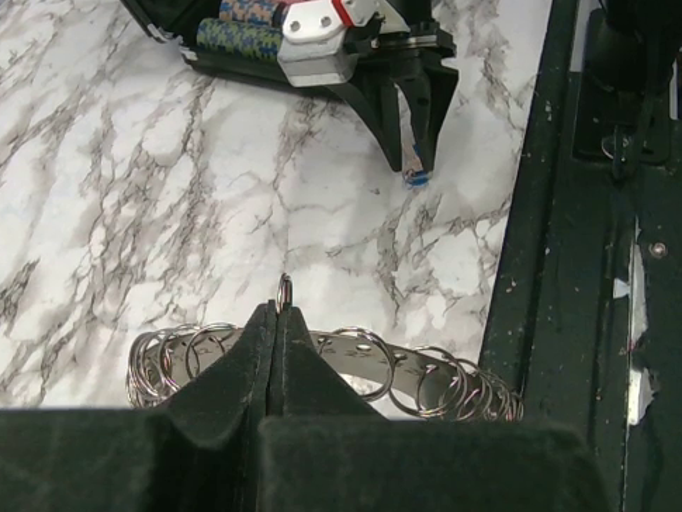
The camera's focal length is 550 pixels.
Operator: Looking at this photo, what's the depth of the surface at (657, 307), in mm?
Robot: 384 millimetres
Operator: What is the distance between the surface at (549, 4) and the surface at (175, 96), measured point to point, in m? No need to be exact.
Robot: 0.40 metres
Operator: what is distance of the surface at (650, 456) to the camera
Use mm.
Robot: 333 millimetres
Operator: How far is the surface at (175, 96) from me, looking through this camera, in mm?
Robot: 568 millimetres
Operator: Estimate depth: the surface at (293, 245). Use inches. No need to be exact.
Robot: 18 inches
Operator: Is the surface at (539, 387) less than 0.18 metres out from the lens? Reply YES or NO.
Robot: NO
